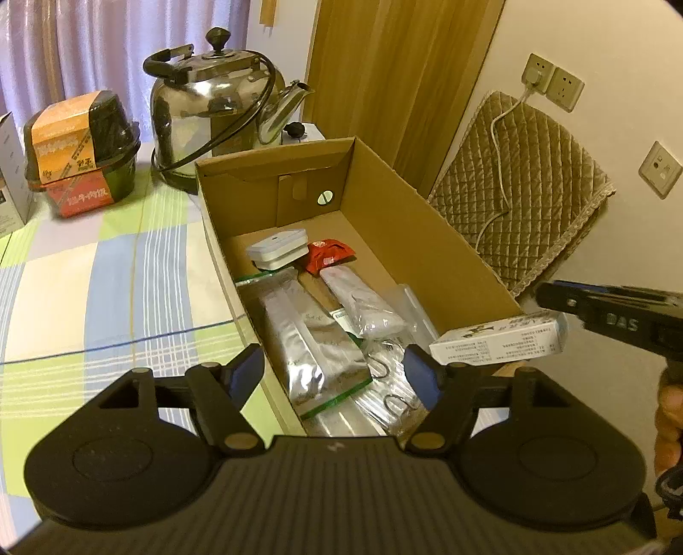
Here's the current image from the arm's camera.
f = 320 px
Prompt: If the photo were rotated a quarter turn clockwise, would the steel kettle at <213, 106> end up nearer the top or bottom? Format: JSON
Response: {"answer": "top"}

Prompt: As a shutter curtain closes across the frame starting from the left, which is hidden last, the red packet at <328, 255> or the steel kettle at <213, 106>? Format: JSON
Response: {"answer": "the red packet"}

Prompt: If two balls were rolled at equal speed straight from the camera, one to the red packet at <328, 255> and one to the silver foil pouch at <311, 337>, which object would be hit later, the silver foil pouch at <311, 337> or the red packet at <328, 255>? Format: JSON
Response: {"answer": "the red packet"}

